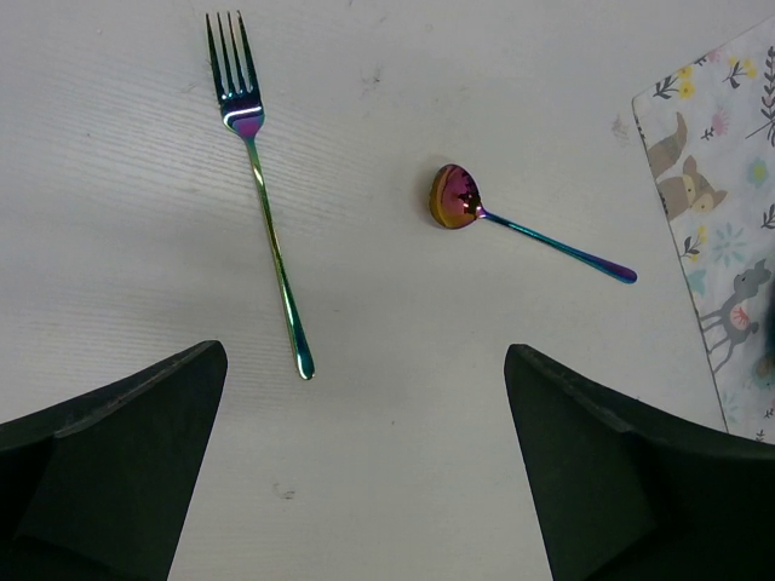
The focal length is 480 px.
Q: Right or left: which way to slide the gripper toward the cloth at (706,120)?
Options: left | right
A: right
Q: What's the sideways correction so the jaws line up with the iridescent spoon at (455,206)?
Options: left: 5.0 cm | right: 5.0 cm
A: right: 5.0 cm
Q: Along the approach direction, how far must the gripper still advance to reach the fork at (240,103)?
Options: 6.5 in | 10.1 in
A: 6.5 in
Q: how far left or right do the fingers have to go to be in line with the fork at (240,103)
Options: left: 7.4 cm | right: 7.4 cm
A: left: 7.4 cm
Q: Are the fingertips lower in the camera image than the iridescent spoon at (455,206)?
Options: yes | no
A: yes
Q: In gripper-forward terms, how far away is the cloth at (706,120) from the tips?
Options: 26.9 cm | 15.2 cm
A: 26.9 cm
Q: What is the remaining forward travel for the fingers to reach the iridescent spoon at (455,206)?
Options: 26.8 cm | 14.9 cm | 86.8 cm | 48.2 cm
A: 14.9 cm
